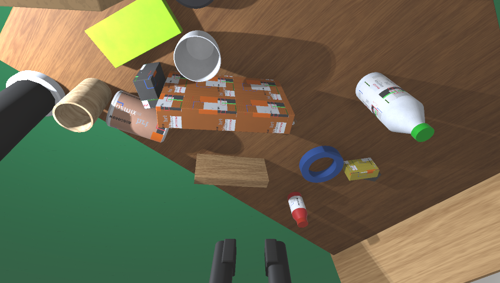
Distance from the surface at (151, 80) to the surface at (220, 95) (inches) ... 5
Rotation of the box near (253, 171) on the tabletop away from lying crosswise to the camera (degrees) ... 11
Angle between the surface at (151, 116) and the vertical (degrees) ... 42
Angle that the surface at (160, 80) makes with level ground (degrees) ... 90
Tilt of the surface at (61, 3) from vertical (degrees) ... 90
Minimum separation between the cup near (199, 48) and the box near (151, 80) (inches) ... 2
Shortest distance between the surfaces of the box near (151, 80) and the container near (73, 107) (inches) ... 3
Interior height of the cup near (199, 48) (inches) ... 3
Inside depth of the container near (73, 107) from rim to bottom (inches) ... 4
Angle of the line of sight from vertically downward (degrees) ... 38
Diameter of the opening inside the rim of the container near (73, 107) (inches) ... 2
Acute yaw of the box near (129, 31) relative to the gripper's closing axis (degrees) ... 24
